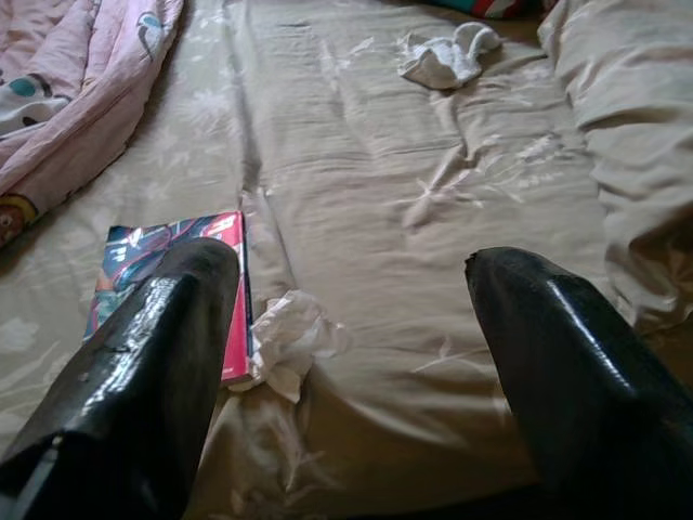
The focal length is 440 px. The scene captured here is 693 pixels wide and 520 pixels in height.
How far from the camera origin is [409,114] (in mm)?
671

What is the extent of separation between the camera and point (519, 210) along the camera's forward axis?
530 millimetres

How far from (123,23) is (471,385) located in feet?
2.730

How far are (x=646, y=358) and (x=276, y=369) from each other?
13.51 inches

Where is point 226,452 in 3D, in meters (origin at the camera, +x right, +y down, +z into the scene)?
(-0.099, 0.159, 0.355)

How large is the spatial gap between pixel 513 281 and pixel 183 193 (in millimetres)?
535

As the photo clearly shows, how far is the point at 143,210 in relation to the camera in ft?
1.749

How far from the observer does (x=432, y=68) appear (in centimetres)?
71.0

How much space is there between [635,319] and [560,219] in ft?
0.492

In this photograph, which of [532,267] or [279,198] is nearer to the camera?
[532,267]

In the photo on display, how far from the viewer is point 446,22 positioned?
2.783ft

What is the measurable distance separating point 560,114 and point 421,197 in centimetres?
30.1

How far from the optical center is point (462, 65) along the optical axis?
72.8 centimetres

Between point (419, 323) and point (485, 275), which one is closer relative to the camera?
point (485, 275)

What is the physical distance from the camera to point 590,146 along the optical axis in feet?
1.817

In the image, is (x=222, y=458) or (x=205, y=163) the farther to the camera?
(x=205, y=163)

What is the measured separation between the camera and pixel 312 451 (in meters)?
0.366

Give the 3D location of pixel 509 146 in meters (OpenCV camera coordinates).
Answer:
(0.232, -0.160, 0.616)

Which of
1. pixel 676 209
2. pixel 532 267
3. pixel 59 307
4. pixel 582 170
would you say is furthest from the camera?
pixel 582 170

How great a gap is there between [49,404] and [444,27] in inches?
37.00

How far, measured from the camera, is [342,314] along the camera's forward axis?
432 millimetres

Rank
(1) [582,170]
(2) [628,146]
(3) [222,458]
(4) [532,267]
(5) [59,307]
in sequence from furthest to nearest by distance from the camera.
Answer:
(1) [582,170]
(2) [628,146]
(5) [59,307]
(3) [222,458]
(4) [532,267]

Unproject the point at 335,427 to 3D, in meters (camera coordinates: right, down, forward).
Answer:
(-0.010, 0.144, 0.371)
